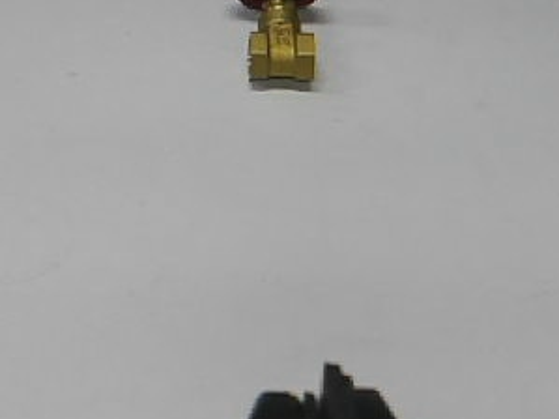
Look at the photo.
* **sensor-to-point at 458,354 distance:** 0.379 metres
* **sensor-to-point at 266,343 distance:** 0.377 metres
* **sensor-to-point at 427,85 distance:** 0.496 metres
